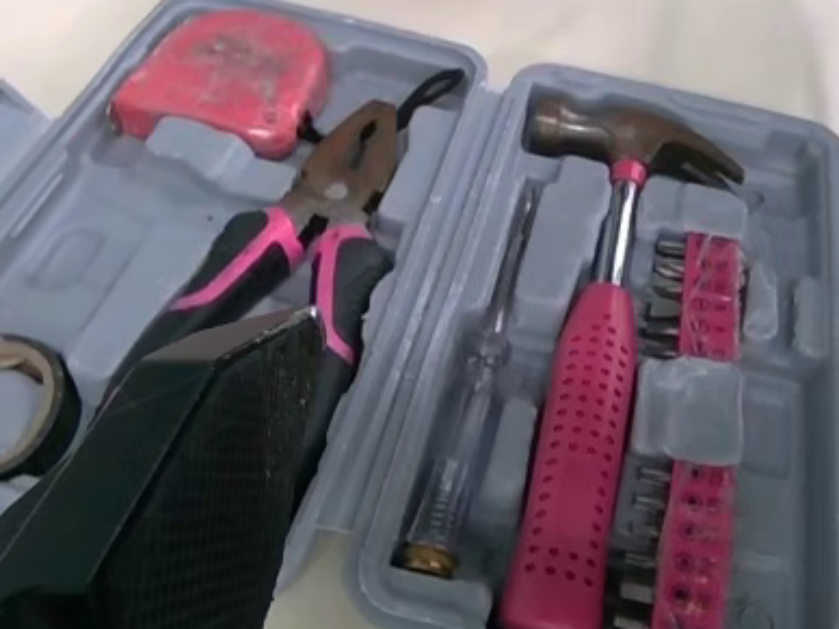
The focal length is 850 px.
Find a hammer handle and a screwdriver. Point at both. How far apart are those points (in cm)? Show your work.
Hammer handle: pixel (550, 601), depth: about 19.0 cm
Screwdriver: pixel (431, 547), depth: about 19.6 cm
Difference in the image plane: about 2.9 cm
Depth difference = 19.6 - 19.0 = 0.6 cm
Total distance = sqrt(difference in the image plane^2 + depth difference^2) = sqrt(2.9^2 + 0.6^2) = 3.0 cm
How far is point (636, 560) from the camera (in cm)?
20.4
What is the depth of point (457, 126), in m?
0.281
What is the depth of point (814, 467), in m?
0.228
